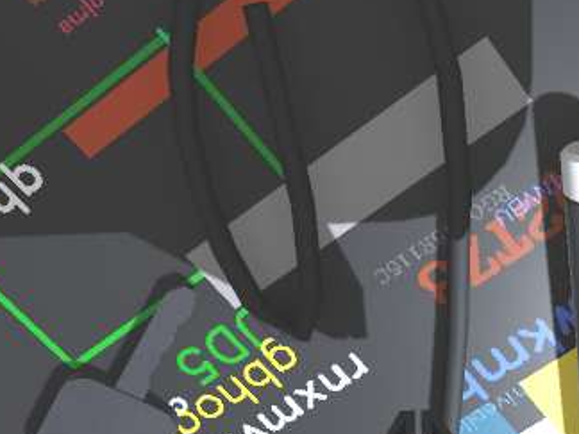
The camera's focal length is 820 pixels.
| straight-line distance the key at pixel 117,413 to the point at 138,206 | 1.8in |
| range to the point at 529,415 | 6.7in |
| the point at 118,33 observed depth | 5.9in |
